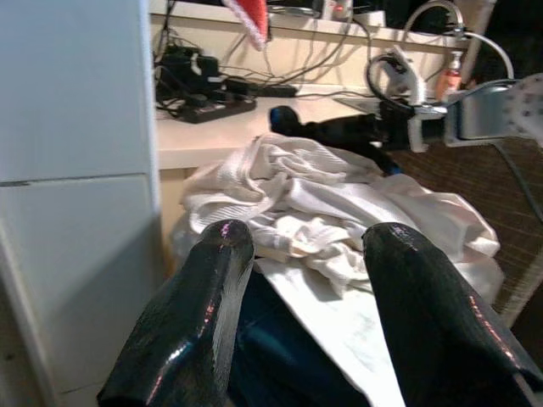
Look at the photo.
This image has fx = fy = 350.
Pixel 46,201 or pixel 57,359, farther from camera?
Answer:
pixel 57,359
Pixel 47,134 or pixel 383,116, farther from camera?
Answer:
pixel 383,116
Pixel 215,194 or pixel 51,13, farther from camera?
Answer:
pixel 215,194
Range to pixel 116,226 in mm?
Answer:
roughly 351 mm
